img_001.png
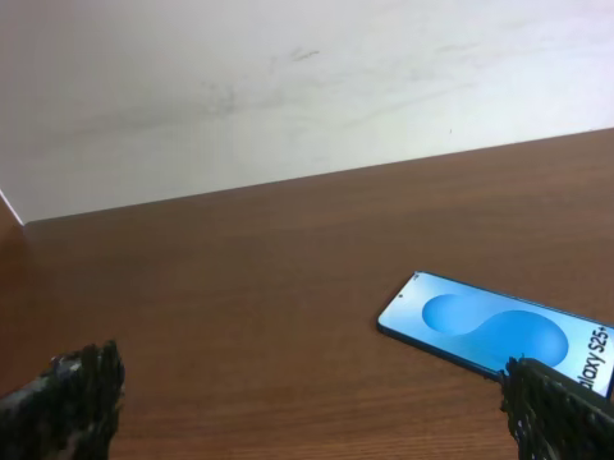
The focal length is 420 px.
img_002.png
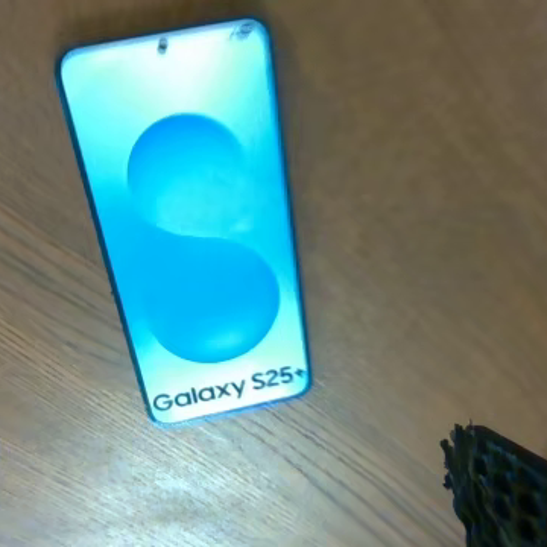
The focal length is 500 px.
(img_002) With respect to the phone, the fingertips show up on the right side of the frame.
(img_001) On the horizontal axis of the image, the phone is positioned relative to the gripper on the right.
